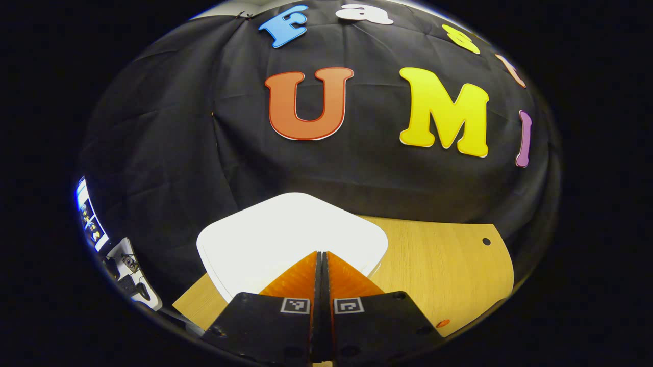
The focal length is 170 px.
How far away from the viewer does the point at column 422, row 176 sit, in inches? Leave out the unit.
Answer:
18.2
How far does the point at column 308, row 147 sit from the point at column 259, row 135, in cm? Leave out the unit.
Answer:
20.5
